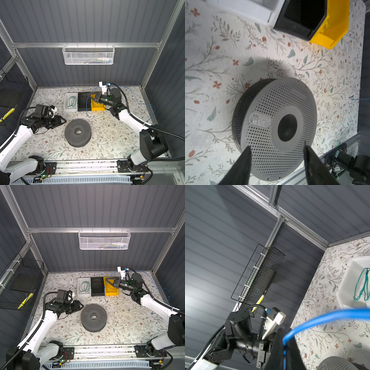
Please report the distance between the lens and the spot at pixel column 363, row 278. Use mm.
351 mm
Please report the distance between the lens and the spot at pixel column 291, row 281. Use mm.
748 mm
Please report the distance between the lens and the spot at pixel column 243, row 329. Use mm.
318 mm
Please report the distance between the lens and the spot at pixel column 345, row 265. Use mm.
482 mm
